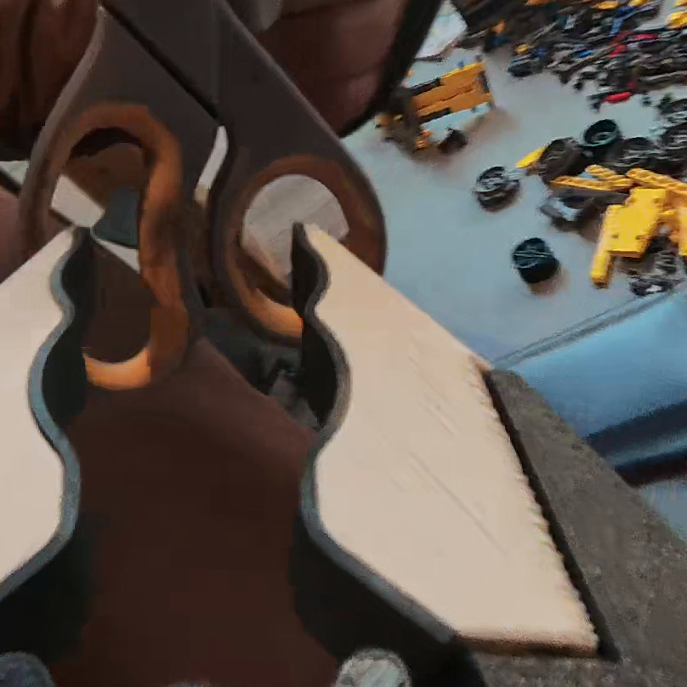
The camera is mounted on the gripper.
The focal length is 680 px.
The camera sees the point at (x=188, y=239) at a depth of 14.1 centimetres.
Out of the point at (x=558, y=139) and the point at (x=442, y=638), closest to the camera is the point at (x=442, y=638).
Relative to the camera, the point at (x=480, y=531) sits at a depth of 7.9 centimetres.
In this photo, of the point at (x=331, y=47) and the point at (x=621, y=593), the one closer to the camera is the point at (x=621, y=593).
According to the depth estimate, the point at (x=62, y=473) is 7.5 centimetres from the camera.
